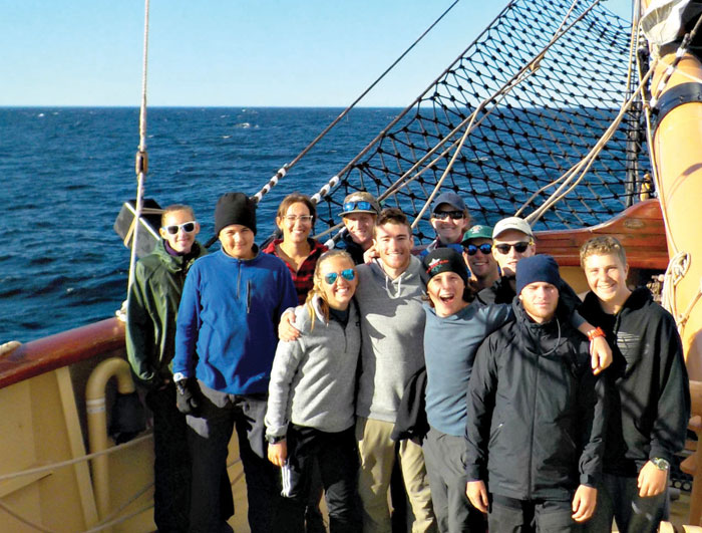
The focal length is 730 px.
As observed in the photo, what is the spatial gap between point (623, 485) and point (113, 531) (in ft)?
7.07

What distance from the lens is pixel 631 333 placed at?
2.10 meters

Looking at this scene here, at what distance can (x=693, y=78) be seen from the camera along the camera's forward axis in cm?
378

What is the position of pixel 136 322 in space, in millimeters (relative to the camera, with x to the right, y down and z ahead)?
(-817, 214, 2787)

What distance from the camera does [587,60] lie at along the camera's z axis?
9391mm

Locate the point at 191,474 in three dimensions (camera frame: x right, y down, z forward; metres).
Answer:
(-0.67, 0.87, 3.05)

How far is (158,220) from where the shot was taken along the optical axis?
3438 mm

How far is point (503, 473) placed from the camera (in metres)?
2.17

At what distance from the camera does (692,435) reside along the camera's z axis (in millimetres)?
3184

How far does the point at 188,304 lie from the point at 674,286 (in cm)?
185

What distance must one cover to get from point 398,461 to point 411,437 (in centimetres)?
18

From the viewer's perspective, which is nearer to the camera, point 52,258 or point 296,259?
point 296,259

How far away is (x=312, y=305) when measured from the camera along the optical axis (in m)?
2.45

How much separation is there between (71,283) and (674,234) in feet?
39.5

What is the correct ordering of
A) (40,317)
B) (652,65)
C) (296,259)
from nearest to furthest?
1. (296,259)
2. (652,65)
3. (40,317)

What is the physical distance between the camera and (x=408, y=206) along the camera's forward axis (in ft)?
50.9

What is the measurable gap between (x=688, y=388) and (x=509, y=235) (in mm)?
761

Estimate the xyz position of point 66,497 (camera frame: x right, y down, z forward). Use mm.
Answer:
(-1167, 947, 2998)

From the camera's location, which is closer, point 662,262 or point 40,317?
point 662,262

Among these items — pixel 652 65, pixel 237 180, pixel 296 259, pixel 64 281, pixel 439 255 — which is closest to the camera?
pixel 439 255

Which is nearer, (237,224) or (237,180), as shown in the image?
(237,224)

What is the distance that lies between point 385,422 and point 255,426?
1.65ft

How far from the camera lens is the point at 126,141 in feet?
167
